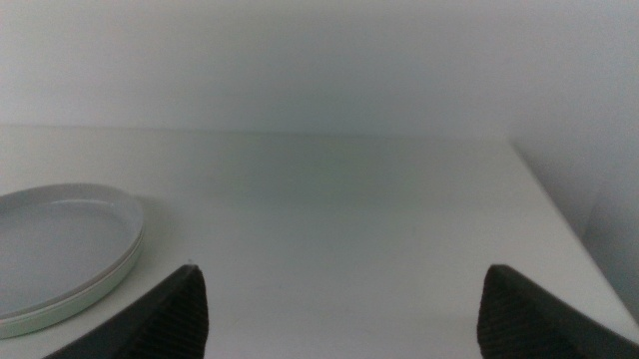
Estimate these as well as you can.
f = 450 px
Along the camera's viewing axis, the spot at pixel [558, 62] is 57.8 cm out.
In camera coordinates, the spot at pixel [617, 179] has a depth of 62.3 cm.
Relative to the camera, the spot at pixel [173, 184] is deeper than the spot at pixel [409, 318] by 18.1 cm.
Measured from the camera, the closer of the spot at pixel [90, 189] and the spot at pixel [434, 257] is the spot at pixel [434, 257].
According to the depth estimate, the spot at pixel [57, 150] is 60.9 cm from the camera.
